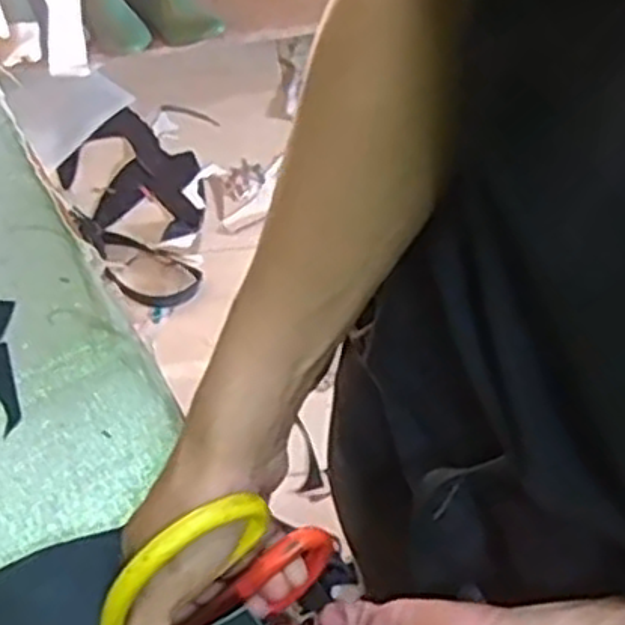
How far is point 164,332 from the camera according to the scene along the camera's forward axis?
1.413 meters

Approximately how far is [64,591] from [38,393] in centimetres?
16.5

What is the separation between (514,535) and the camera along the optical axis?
0.474m

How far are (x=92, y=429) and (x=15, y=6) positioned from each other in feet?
3.052

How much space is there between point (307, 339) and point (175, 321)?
1.018m

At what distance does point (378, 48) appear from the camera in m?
0.390

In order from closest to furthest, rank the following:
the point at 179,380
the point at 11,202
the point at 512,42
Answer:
1. the point at 512,42
2. the point at 11,202
3. the point at 179,380

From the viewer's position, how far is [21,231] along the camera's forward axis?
2.186 ft

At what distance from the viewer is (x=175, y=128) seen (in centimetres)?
162.5

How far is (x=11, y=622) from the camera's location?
18.91 inches

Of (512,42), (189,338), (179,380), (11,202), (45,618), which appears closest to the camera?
(512,42)

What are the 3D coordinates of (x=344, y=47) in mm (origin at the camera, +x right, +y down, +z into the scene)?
(13, -110, 397)

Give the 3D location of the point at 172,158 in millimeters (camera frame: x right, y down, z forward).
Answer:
(-239, -261, 1592)

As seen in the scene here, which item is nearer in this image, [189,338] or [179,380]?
[189,338]

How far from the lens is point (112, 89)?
1.640 m

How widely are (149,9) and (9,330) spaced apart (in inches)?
35.63

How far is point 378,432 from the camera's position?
0.555 m

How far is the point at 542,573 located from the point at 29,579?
0.855 feet

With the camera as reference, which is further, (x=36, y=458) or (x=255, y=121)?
(x=255, y=121)

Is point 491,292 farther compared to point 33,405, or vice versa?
point 33,405

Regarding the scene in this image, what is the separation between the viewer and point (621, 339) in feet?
1.100

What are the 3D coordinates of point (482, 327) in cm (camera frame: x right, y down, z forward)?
(6.8, 0.6, 39.4)

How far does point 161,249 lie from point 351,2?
3.715ft
